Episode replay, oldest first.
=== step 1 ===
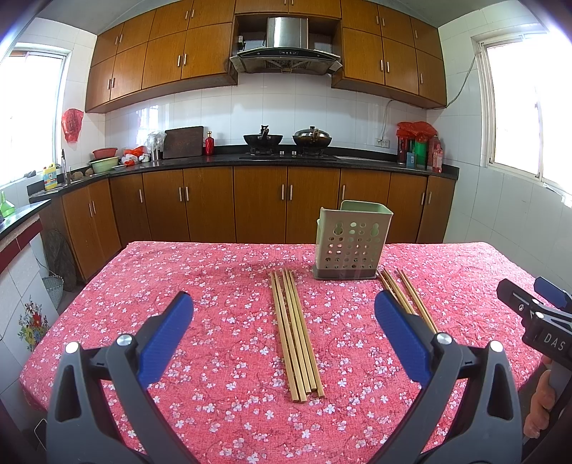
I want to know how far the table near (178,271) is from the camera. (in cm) 41.4 centimeters, roughly.
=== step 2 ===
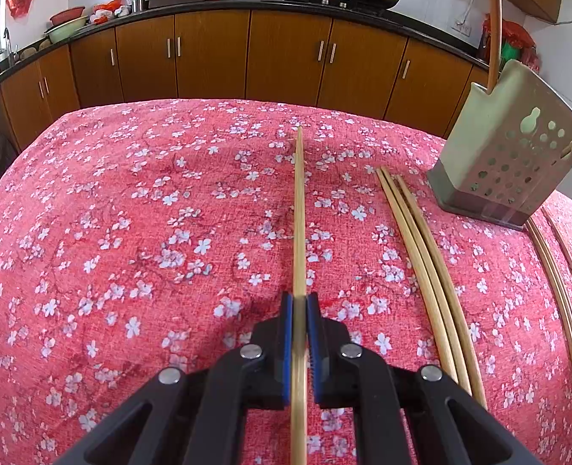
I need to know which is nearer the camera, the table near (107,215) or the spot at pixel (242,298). It looks like the spot at pixel (242,298) is nearer.
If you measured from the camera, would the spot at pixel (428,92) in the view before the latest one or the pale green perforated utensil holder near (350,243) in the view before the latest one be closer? The pale green perforated utensil holder near (350,243) in the view before the latest one is closer.
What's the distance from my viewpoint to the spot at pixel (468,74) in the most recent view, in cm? 97.8 centimeters.
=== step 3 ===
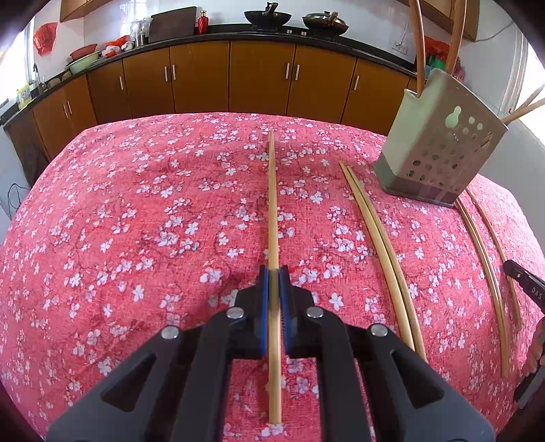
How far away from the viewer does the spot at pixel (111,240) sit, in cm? The spot at pixel (111,240) sits about 13.0 centimeters away.
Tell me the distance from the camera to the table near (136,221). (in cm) Estimated at 14.4 centimeters.
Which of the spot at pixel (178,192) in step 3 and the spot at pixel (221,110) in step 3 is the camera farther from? the spot at pixel (221,110) in step 3
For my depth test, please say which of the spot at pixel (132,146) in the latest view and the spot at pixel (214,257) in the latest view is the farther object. The spot at pixel (132,146) in the latest view lies farther out.
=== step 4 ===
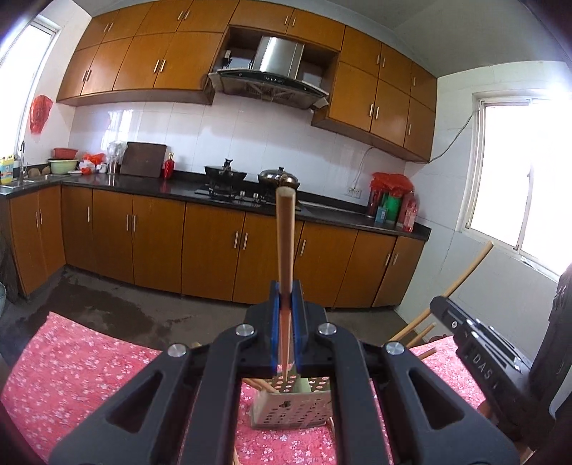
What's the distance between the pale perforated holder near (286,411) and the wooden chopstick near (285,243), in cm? 28.6 centimeters or so.
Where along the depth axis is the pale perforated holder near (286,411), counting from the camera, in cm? Close to 23.4 centimeters.
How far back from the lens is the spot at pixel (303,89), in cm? Close to 129.6 centimeters.
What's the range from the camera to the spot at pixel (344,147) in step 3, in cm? It's about 24.2 centimeters away.
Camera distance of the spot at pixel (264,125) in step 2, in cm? Looks like 24.2 centimeters.
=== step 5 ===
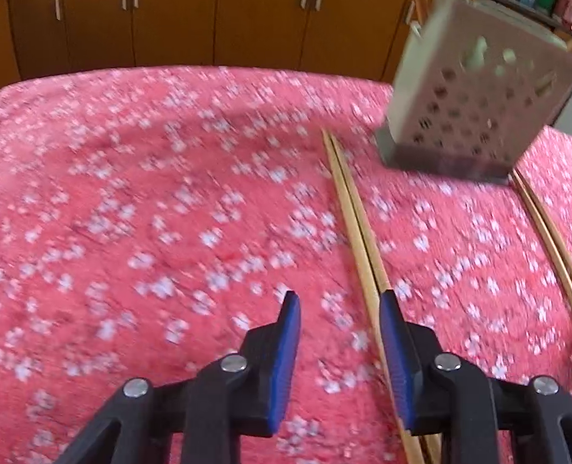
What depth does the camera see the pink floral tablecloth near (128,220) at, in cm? It's about 19.3 centimeters away.
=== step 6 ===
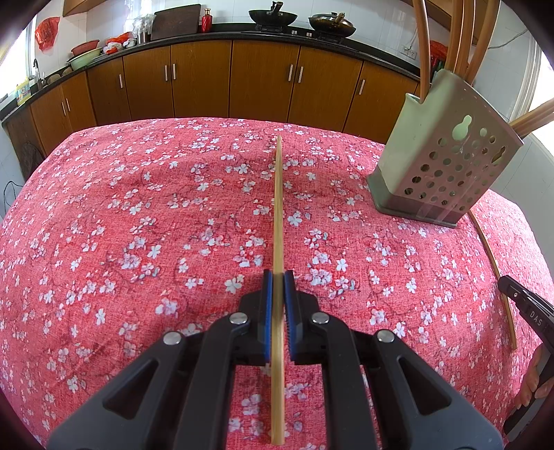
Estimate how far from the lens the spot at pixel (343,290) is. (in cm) Its depth is about 13.1 centimeters.
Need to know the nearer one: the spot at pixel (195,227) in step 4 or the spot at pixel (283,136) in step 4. It looks like the spot at pixel (195,227) in step 4 is nearer.
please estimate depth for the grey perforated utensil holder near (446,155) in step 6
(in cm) Roughly 12.7 centimeters.
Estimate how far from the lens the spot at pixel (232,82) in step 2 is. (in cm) 118.1 centimeters or so.
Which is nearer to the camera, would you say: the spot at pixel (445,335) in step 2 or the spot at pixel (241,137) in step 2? It's the spot at pixel (445,335) in step 2.
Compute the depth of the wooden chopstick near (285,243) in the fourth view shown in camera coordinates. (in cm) It's 8.7 centimeters away.
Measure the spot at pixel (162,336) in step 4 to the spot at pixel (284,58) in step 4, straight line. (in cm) About 210.8 centimeters apart.
